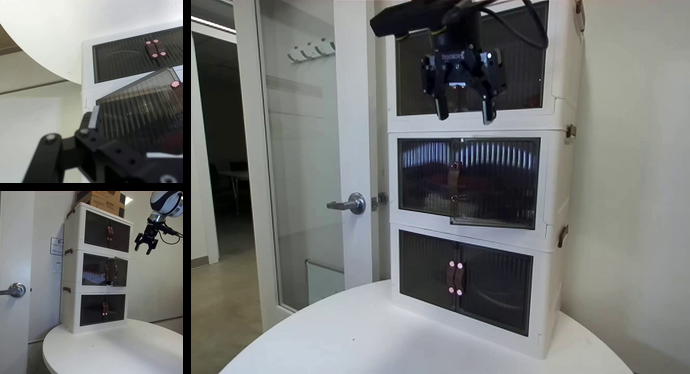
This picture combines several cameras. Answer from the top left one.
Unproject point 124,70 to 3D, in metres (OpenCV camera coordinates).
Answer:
(0.094, -0.061, 0.531)

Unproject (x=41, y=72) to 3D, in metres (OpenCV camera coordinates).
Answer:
(-0.312, -0.121, 1.250)

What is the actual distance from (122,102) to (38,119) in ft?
2.050

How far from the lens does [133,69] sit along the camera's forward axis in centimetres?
52.5

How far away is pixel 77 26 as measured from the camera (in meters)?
0.678

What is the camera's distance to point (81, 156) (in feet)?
0.388

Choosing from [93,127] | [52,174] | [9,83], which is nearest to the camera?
[52,174]

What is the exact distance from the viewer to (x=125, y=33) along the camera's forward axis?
680 millimetres

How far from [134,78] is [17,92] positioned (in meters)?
0.851

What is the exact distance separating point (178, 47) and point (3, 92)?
1.013m

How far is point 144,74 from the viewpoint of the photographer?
49.3cm

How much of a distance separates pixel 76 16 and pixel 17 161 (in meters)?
0.609

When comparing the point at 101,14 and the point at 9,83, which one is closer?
the point at 101,14

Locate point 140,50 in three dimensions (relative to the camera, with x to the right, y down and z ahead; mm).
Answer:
(157, -133, 586)

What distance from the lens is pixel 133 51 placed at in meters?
0.591

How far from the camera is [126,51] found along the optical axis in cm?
60.4

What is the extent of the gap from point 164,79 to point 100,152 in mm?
348

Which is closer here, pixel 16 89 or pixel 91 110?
pixel 91 110

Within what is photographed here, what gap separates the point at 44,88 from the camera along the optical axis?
3.678ft

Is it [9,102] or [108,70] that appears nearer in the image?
[108,70]

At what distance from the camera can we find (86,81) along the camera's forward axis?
53.4 cm

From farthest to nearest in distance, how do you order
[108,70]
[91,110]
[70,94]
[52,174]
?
[70,94], [108,70], [91,110], [52,174]

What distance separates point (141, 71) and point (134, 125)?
18.4 cm
